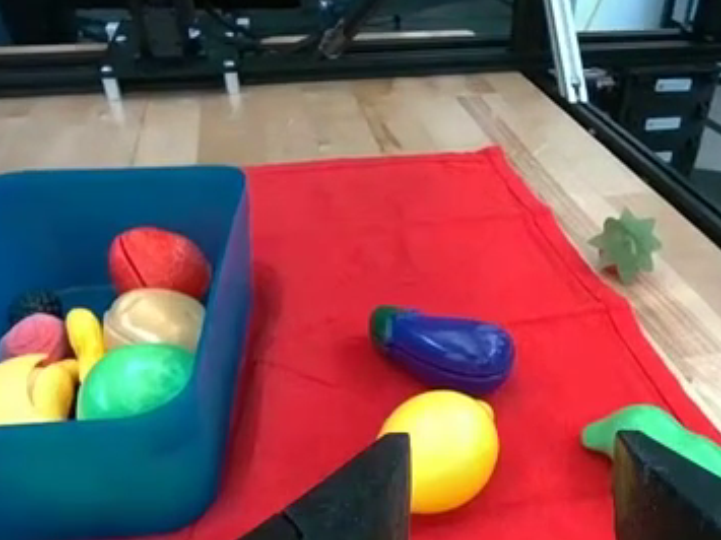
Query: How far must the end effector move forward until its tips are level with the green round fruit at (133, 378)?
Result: 12.3 centimeters.
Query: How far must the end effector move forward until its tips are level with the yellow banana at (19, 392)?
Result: 13.3 centimeters.
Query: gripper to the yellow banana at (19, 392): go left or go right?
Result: Left.
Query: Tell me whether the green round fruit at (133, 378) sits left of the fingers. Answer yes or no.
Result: Yes.
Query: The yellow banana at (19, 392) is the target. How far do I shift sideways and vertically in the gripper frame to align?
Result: 17.8 centimeters left; 4.5 centimeters down.
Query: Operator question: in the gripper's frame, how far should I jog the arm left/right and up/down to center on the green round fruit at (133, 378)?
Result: 12.7 centimeters left; 3.5 centimeters down.
